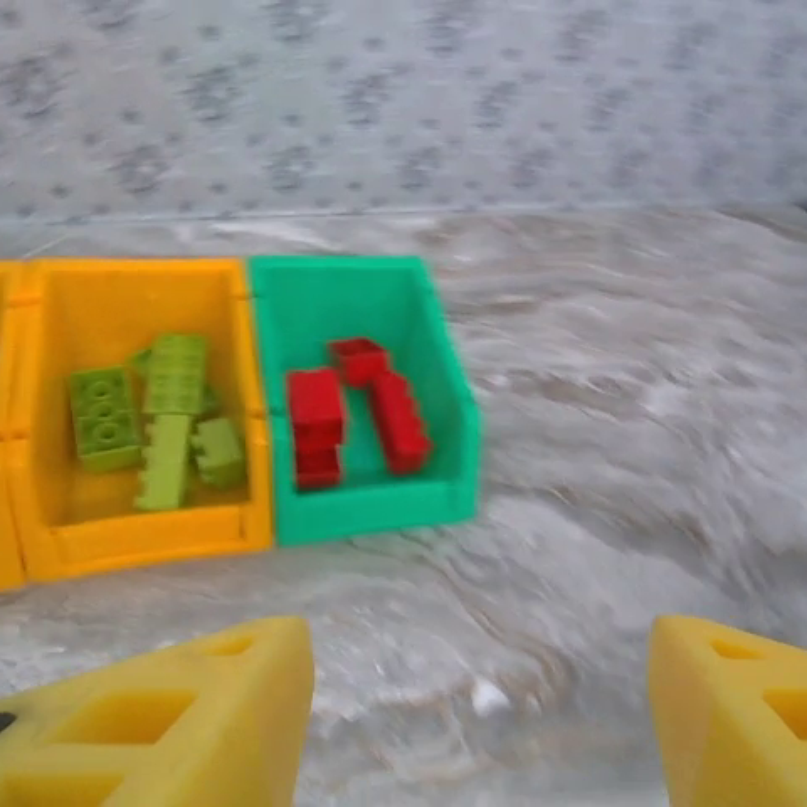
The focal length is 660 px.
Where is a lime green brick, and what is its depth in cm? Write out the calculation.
Location: (216, 441)
Edges: (211, 421), (226, 488)
Size in pixels = sqrt((226 - 211)**2 + (488 - 421)**2) = 69 px
True size ~ 4.2 cm
Distance from the camera = focal length * true size / size in pixels = 660 * 4.2 / 69 = 40.2 cm
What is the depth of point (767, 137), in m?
0.722
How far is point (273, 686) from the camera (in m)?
0.078
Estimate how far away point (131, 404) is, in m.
0.406
